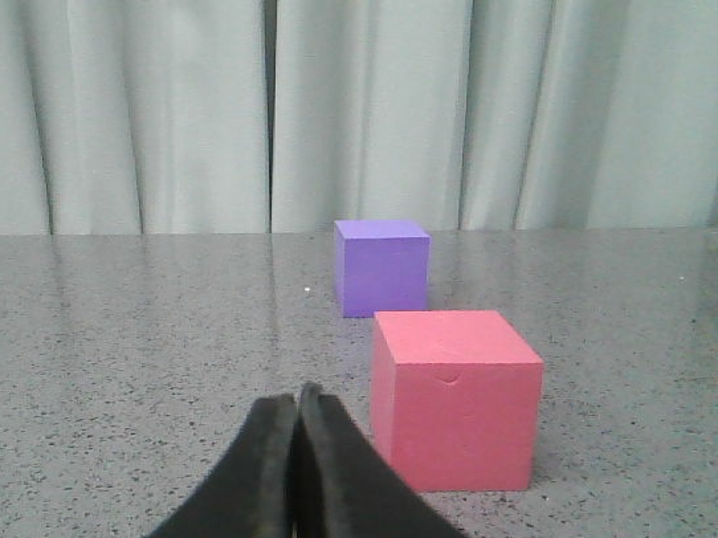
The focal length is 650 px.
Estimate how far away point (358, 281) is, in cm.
46.3
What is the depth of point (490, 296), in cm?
51.9
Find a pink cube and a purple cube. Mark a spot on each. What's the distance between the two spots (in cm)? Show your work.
Pink cube: at (457, 376), depth ≈ 26.0 cm
Purple cube: at (380, 255), depth ≈ 45.7 cm
Gap across the image ≈ 5.9 cm
Depth gap = 45.7 - 26.0 = 19.7 cm
Straight-line distance = √(gap across the image² + depth gap²) = √(5.9² + 19.7²) = 20.6 cm
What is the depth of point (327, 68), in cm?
68.2
